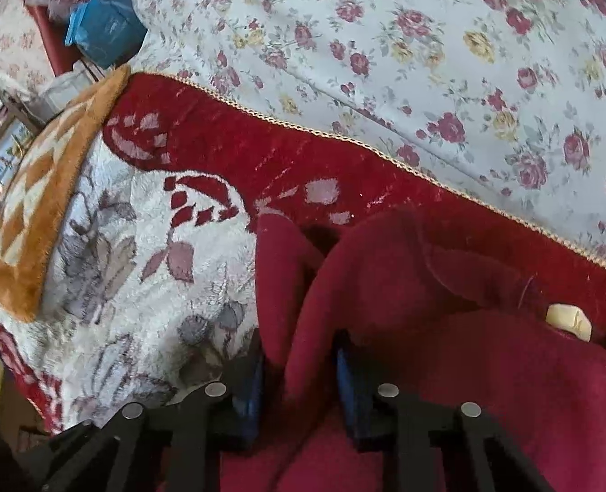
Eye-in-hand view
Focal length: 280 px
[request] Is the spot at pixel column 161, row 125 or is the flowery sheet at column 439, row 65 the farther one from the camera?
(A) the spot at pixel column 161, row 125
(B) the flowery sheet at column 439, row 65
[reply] (A)
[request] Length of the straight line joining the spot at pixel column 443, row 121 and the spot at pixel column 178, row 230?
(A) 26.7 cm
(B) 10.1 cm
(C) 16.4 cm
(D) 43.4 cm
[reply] (A)
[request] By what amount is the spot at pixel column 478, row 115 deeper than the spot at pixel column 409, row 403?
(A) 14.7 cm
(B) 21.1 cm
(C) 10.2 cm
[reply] (C)
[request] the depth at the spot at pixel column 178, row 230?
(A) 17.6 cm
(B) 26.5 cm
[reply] (B)
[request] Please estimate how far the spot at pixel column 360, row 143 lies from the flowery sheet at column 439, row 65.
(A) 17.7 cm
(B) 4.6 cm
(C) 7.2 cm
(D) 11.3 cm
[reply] (D)
